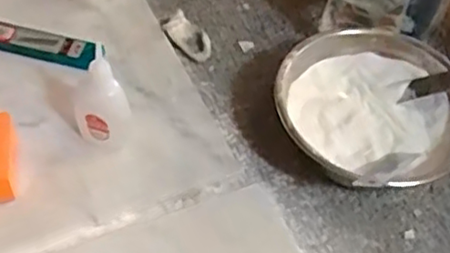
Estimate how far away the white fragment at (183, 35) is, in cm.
57.5
